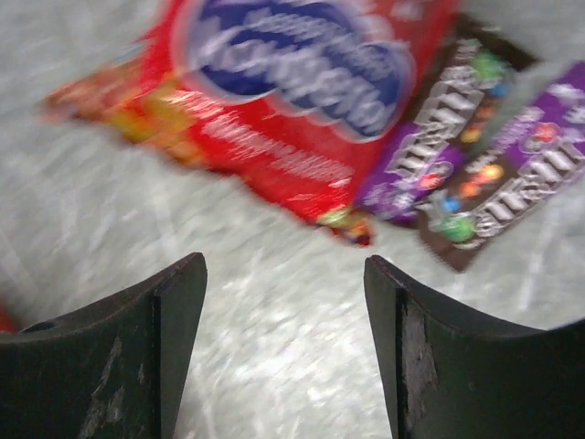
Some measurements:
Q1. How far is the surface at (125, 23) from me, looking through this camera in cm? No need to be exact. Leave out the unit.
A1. 28

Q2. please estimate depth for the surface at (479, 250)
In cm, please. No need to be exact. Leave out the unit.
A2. 24

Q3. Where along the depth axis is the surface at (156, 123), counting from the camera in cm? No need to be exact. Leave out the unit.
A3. 19

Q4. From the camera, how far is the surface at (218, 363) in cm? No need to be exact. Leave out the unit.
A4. 33

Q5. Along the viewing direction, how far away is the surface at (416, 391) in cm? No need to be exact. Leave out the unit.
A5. 8

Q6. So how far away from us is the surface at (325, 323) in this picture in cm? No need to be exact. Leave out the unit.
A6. 29

